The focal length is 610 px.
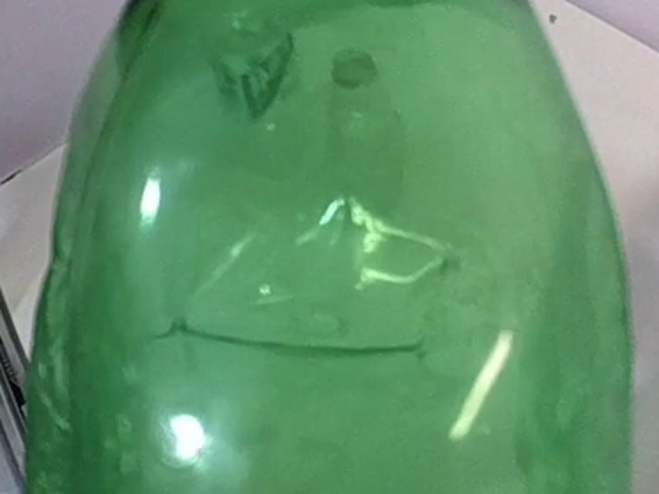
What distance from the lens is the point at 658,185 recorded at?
0.478 metres

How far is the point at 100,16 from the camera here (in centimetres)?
61.0

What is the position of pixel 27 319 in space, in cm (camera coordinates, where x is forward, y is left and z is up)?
(47.6, 26.1, -6.0)

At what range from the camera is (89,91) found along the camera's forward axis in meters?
0.636

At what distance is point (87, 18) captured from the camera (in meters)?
0.602

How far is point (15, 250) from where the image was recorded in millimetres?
527

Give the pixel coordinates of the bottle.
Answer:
(341,340)

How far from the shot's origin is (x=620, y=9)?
61.0cm

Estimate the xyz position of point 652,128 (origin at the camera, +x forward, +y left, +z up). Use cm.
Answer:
(52.0, -31.1, 11.8)

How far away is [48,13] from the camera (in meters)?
0.569

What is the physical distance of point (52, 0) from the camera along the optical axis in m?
0.562
